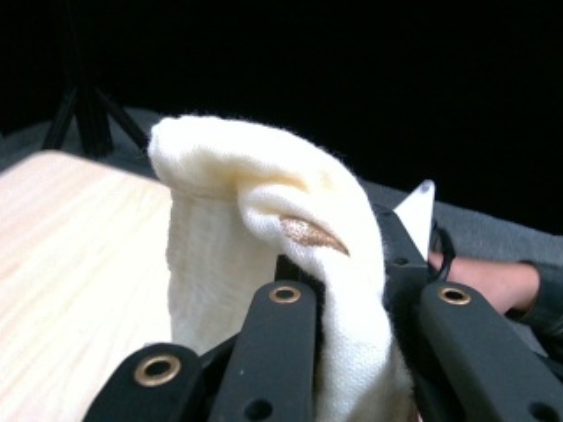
1. Can you tell if the surface at column 298, row 240 is closer to the camera than the surface at column 122, row 280? Format: JSON
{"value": true}
2. Can you tell if the surface at column 365, row 262 is closer to the camera than the surface at column 196, row 101? Format: JSON
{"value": true}
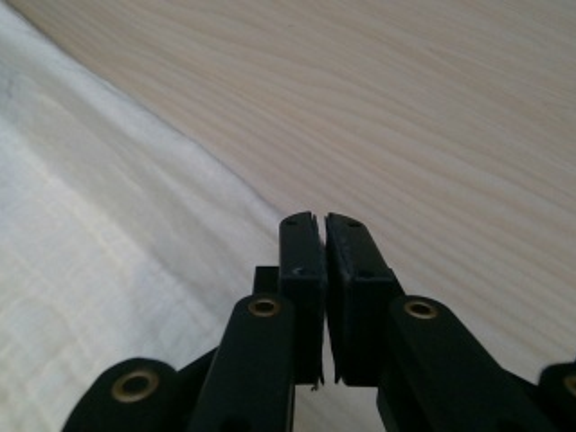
3. Can you tell if the surface at column 243, row 225 is closer to the camera than the surface at column 148, row 98? Format: JSON
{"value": true}
4. Can you tell if the surface at column 17, row 292 is closer to the camera than the surface at column 175, row 42? Format: JSON
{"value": true}
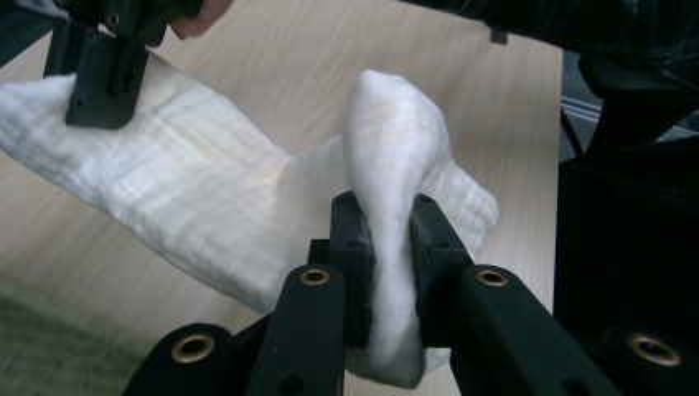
5. Can you tell if the surface at column 32, row 103 is closer to the camera than the surface at column 429, row 83? Format: JSON
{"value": true}
6. Can you tell if the surface at column 625, row 297 is closer to the camera than the surface at column 215, row 309? Format: JSON
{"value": false}
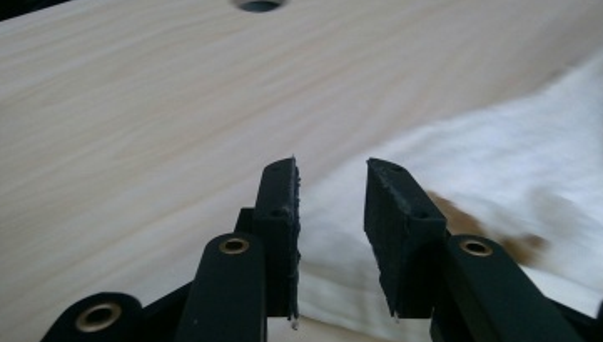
7. Can you tell if the surface at column 294, row 72 is closer to the camera than the surface at column 32, row 157? Format: JSON
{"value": false}
8. Can you tell if the surface at column 313, row 80 is closer to the camera than the surface at column 573, row 192? Format: JSON
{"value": false}
